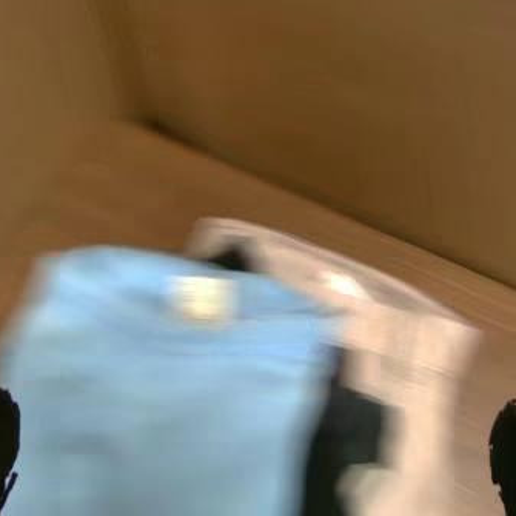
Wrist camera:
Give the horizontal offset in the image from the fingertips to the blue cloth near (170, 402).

About 5.7 centimetres to the left.

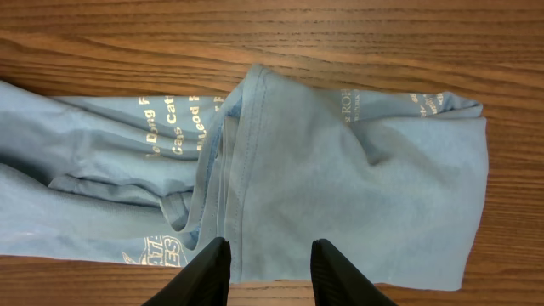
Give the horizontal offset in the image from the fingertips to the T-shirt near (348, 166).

About 5.4 centimetres to the right.

